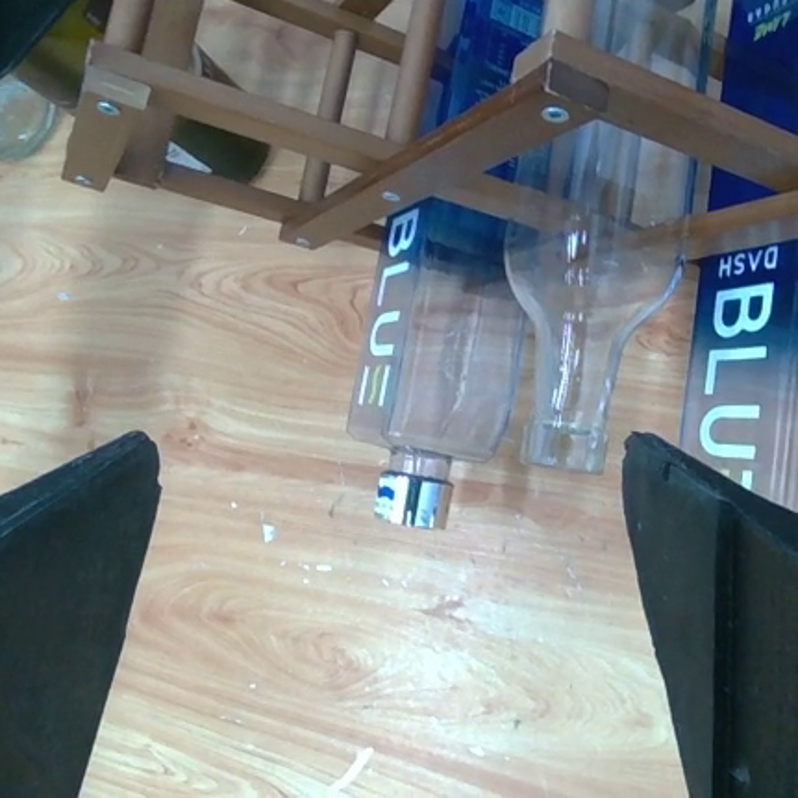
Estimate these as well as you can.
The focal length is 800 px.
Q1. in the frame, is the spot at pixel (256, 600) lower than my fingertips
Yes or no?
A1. Yes

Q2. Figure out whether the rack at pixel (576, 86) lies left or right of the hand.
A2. Right

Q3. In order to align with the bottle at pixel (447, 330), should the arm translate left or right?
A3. Right

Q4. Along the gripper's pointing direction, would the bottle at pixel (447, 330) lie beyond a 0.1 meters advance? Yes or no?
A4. Yes

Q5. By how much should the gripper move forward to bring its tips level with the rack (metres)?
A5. Roughly 0.104 meters

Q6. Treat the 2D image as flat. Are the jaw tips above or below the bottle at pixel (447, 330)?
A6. Below

